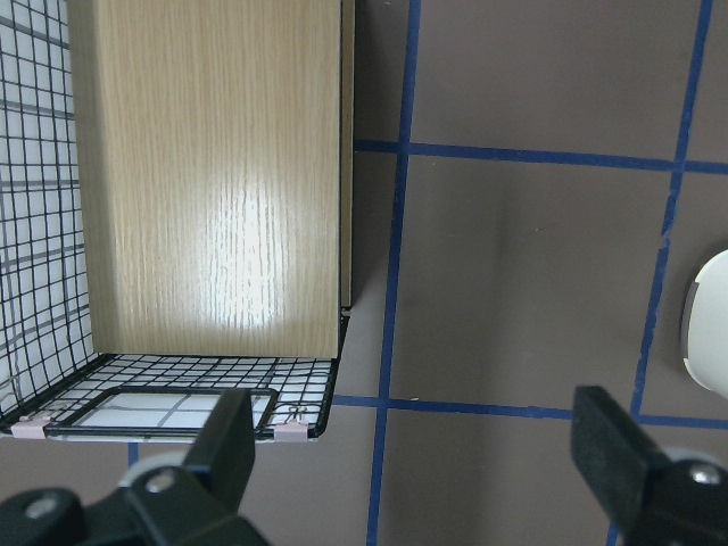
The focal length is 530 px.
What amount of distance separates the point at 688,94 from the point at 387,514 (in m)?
0.474

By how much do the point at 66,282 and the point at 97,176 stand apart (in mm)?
87

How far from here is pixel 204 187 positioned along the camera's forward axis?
0.402 meters

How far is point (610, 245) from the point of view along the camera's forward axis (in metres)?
0.477

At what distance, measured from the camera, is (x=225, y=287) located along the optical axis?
41.8 centimetres

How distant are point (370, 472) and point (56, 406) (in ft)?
0.910

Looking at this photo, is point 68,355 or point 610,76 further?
point 610,76

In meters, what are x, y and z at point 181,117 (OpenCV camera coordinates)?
(-0.140, -0.115, 0.393)

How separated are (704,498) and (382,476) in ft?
1.432

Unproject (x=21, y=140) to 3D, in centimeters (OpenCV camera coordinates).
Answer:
(-24.3, -9.2, 36.6)

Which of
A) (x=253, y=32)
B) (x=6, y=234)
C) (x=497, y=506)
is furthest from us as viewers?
(x=497, y=506)

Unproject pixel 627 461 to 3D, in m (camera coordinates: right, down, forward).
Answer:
(0.055, 0.041, 0.113)

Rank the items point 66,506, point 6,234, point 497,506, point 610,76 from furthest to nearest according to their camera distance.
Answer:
point 497,506, point 610,76, point 6,234, point 66,506

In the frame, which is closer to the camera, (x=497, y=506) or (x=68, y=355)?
(x=68, y=355)

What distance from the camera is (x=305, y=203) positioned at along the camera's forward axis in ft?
1.394

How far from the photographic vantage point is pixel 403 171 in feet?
1.540

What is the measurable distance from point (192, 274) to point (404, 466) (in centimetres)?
26.7

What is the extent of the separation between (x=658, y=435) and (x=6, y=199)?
1.890ft

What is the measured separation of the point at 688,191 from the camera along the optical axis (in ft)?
1.548

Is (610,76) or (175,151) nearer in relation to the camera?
(175,151)

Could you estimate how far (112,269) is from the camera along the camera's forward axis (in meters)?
0.414

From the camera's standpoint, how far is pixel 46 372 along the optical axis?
0.395 m

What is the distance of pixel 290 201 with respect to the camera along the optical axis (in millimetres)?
421
